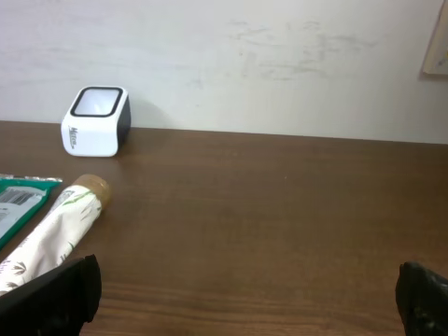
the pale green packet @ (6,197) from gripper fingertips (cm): 40.5
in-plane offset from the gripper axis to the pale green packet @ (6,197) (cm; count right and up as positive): -29.5, -11.9
